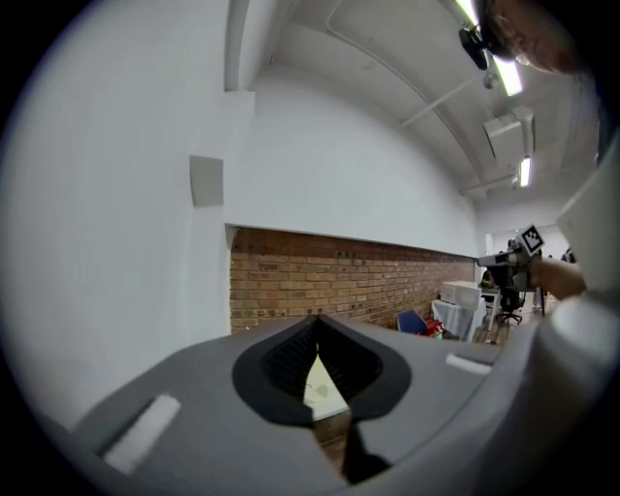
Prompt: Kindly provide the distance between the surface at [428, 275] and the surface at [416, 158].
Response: 58.7 in

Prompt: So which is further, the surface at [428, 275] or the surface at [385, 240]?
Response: the surface at [428, 275]

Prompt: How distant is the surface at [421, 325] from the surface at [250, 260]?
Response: 62.8 in

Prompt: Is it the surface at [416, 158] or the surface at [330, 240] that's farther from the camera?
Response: the surface at [416, 158]

